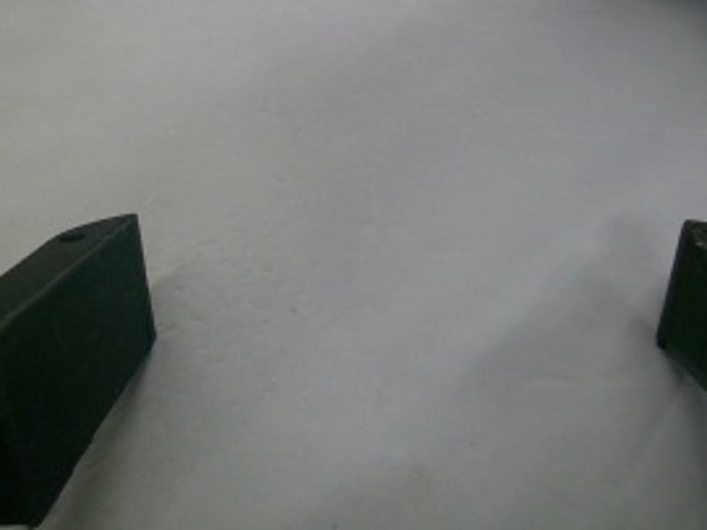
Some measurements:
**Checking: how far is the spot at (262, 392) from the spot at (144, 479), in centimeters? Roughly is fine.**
Just about 2 cm.

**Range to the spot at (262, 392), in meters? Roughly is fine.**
Approximately 0.09 m.

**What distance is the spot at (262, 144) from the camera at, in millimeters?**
115 mm or so.

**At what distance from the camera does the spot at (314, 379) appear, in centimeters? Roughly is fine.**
Its depth is about 10 cm.

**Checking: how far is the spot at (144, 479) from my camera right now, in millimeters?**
Depth: 90 mm.

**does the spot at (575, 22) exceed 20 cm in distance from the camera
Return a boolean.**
False

